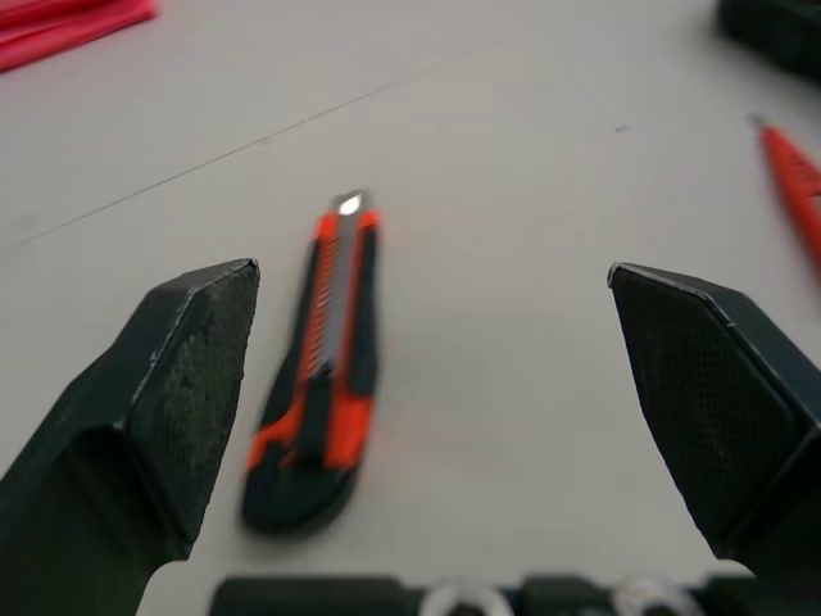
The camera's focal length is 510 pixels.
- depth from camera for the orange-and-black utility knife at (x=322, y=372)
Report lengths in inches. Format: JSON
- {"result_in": 7.0}
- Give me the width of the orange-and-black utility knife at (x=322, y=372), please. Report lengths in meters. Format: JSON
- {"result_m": 0.035}
